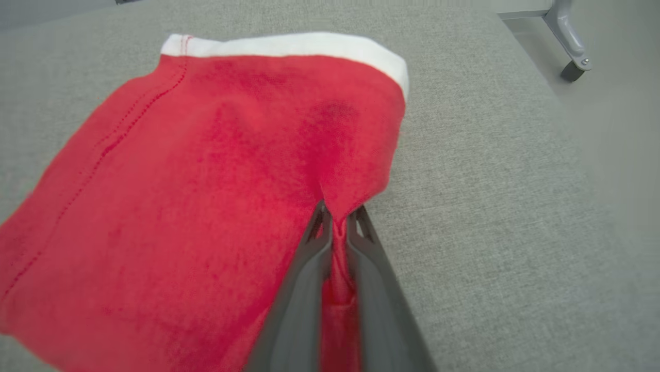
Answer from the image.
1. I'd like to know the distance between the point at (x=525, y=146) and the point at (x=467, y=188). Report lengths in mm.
59 mm
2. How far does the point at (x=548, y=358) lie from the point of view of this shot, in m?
0.123 m
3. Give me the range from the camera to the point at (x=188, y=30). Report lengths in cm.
19.6 cm
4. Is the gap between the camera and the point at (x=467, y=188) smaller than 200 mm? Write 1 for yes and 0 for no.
1
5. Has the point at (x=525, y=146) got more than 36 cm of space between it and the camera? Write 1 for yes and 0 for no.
0
